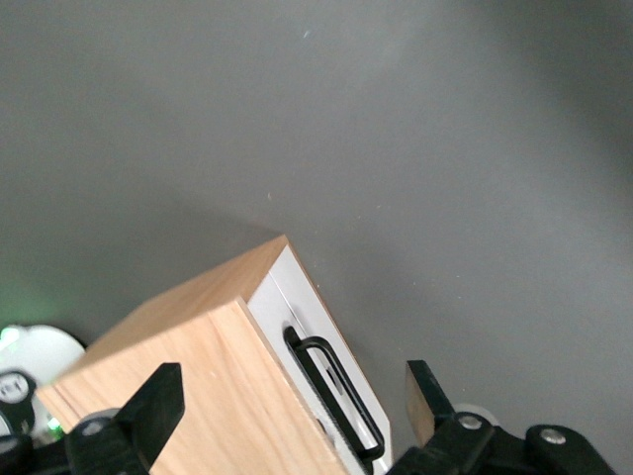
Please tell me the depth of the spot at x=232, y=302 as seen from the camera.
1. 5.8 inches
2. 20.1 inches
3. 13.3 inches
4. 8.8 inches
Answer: 3
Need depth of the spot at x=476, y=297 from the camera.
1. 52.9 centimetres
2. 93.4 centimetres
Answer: 1
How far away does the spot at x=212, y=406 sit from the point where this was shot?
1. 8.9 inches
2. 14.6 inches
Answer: 2
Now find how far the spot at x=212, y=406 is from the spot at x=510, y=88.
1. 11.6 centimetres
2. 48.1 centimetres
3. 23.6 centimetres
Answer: 2
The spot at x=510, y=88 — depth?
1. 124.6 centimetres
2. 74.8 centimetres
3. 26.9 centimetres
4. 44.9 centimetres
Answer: 4
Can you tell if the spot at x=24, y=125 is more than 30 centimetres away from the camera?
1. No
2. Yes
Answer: 2
